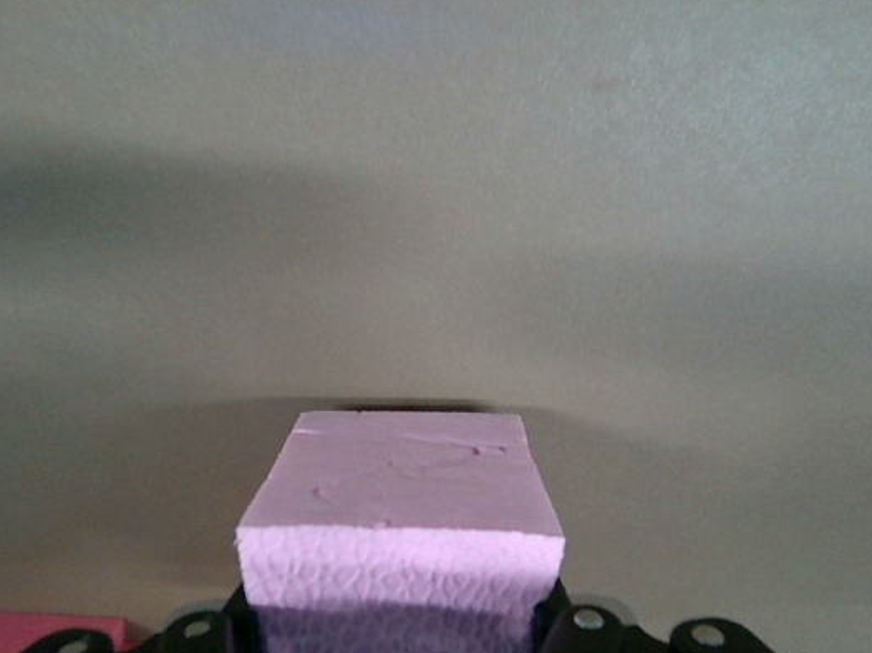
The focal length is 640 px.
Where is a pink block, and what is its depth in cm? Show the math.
Location: (400, 539)
Opposite edges: (241, 565), (559, 565)
Size in pixels = 559 - 241 = 318 px
True size ≈ 5.9 cm
Depth = focal length × true size / size in pixels = 640 × 5.9 / 318 = 11.9 cm
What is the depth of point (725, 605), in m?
0.216
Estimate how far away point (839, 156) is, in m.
0.180
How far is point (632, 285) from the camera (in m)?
0.187
